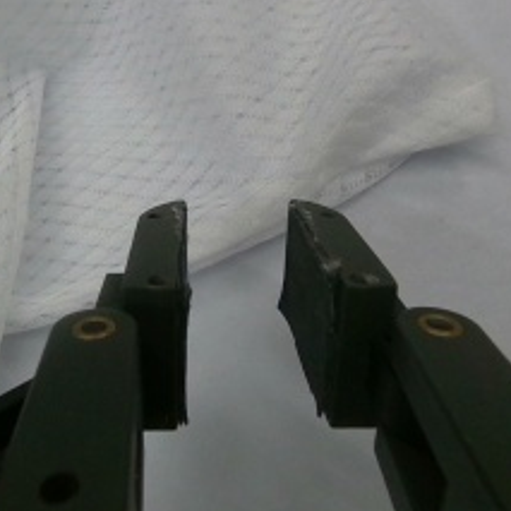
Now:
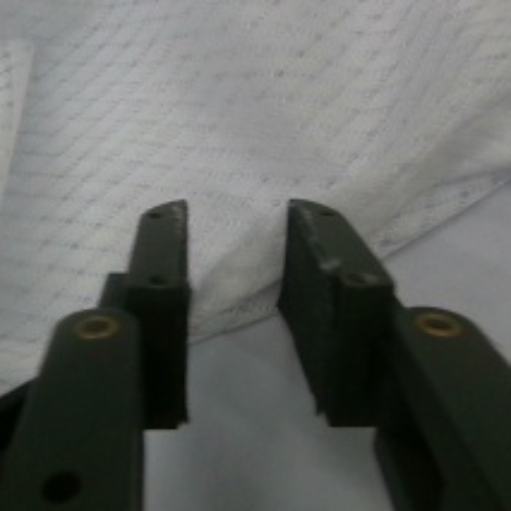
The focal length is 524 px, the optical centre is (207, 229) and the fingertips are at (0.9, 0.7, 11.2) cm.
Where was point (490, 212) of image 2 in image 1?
[389, 190]
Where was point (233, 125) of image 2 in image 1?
[191, 123]
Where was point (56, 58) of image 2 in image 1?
[62, 80]
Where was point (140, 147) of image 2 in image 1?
[121, 147]
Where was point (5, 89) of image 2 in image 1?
[28, 110]
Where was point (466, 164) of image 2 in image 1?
[369, 152]
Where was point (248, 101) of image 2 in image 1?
[202, 103]
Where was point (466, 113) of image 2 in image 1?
[365, 108]
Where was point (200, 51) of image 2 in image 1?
[167, 66]
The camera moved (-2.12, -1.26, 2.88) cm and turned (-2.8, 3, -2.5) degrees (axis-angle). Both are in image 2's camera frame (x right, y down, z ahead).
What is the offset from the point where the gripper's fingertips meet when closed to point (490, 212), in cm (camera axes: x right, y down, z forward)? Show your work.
Same point in image 1: (389, 190)
Lens distortion: small
Without the rotation = (389, 190) rotated by (2.8, -3, 2.5) degrees = (362, 172)
Parallax in x = 362 - 490 = -128 px
Pixels from centre = 362 - 207 = 155 px
Depth = (focal length · move right - pixels from centre · move ahead) / parallax = (524 · (-2.12) - 155 · 2.88) / (-128) = (-1110.88 - 446.4) / (-128) = -1557.28 / (-128) = 12.2 cm
Right of the camera = (x - centre x) · depth / focal length = (490 - 207) · 12.2 / 524 = 6.6 cm
Down from the camera = (y - centre y) · depth / focal length = (212 - 229) · 12.2 / 524 = -0.4 cm
Offset = (right, down, depth) - fingertips = (6.6, -0.4, 12.2) - (0.9, 0.7, 11.2) = (5.7, -1.1, 1.0) cm
Between the fingers? no
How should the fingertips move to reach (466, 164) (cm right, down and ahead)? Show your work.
Same point in image 1: (369, 152)
Lens distortion: small
Without the rotation = (369, 152) rotated by (2.8, -3, 2.5) degrees = (344, 134)
Parallax in x = 344 - 466 = -122 px
Pixels from centre = 344 - 207 = 137 px
Depth = (focal length · move right - pixels from centre · move ahead) / parallax = (524 · (-2.12) - 137 · 2.88) / (-122) = (-1110.88 - 394.56) / (-122) = -1505.44 / (-122) = 12.3 cm
Right of the camera = (x - centre x) · depth / focal length = (466 - 207) · 12.3 / 524 = 6.1 cm
Down from the camera = (y - centre y) · depth / focal length = (164 - 229) · 12.3 / 524 = -1.5 cm
Offset = (right, down, depth) - fingertips = (6.1, -1.5, 12.3) - (0.9, 0.7, 11.2) = (5.2, -2.2, 1.1) cm
Between the fingers? no
